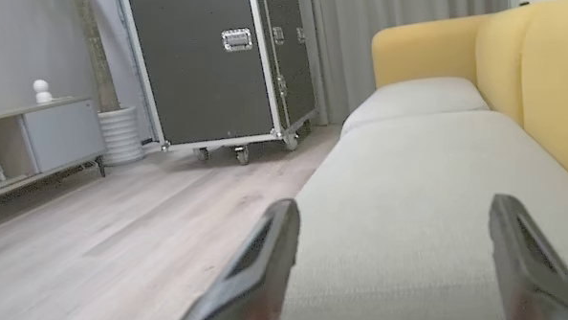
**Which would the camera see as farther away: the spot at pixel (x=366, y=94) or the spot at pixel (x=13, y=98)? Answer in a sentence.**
The farther one is the spot at pixel (x=366, y=94).

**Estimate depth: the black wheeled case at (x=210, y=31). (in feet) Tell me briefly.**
8.7 feet from the camera.

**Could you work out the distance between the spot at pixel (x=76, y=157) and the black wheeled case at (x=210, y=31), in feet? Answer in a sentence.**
They're about 3.4 feet apart.

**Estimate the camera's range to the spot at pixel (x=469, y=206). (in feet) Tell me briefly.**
About 2.1 feet.

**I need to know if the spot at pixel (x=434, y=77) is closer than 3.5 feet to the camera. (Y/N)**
N.

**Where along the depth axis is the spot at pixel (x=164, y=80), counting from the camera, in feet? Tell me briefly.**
Approximately 9.1 feet.

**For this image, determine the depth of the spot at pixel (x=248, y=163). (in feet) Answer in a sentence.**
The camera is 9.2 feet from the spot at pixel (x=248, y=163).

